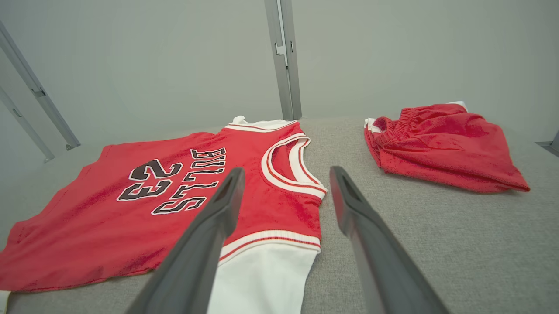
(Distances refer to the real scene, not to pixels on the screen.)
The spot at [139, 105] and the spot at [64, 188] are four hundred ninety-one millimetres apart.
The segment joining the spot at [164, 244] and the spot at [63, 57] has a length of eight hundred forty-five millimetres.
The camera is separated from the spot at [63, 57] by six hundred forty-two millimetres.
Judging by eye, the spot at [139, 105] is seven hundred fifteen millimetres from the camera.
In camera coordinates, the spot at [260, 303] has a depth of one hundred sixty-one millimetres.
